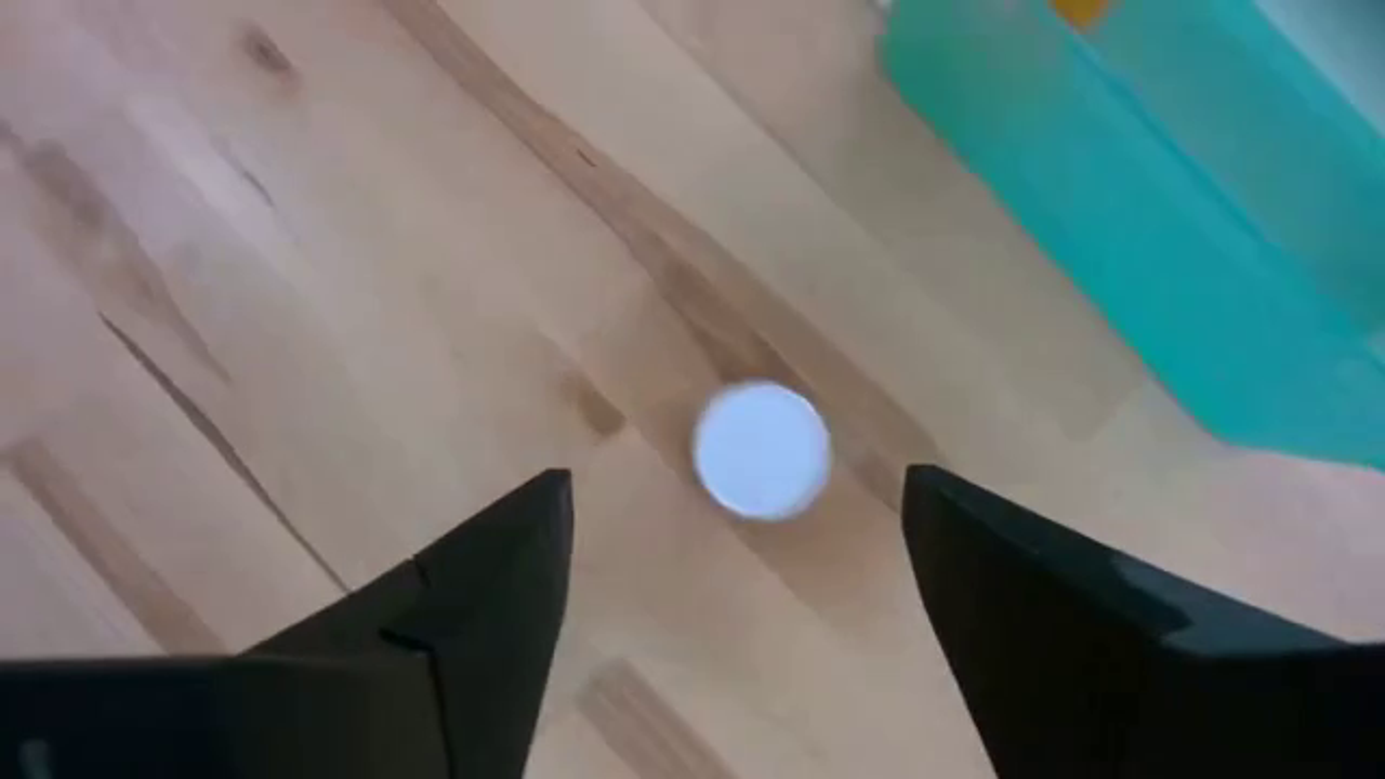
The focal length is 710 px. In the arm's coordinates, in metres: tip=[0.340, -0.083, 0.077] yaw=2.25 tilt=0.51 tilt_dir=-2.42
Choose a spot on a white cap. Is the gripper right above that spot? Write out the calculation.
White cap: pixel (762, 442)
Where the gripper would land: (747, 499)
Error right in the image ≈ 0.002 m
Error up in the image ≈ 0.011 m
Image right, in the arm's axes = (cos(yaw), sin(yaw)) = (cos(2.25), sin(2.25)) = (-0.628, 0.778)
Image up, in the arm's axes = (-sin(yaw), cos(yaw)) = (-0.778, -0.628)
Move = error right · image right + error up · image up = 0.002 · (-0.628, 0.778) + 0.011 · (-0.778, -0.628) = (-0.010, -0.005) m
New position = tip + move = (0.340, -0.083) + (-0.010, -0.005) = (0.330, -0.088) m
Distance to move = √((-0.010)² + (-0.005)²) = 0.011 m
Lined up (within 0.02 m)? 0.011 < 0.02, so yes
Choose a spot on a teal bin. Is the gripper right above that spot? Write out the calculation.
Teal bin: pixel (1165, 141)
Where the gripper would land: (747, 499)
Error right in the image ≈ 0.086 m
Error up in the image ≈ 0.071 m
Image right, in the arm's axes = (cos(yaw), sin(yaw)) = (cos(2.25), sin(2.25)) = (-0.628, 0.778)
Image up, in the arm's axes = (-sin(yaw), cos(yaw)) = (-0.778, -0.628)
Move = error right · image right + error up · image up = 0.086 · (-0.628, 0.778) + 0.071 · (-0.778, -0.628) = (-0.109, 0.022) m
New position = tip + move = (0.340, -0.083) + (-0.109, 0.022) = (0.231, -0.061) m
Distance to move = √((-0.109)² + 0.022²) = 0.111 m
Lined up (within 0.02 m)? 0.111 ≥ 0.02, so no
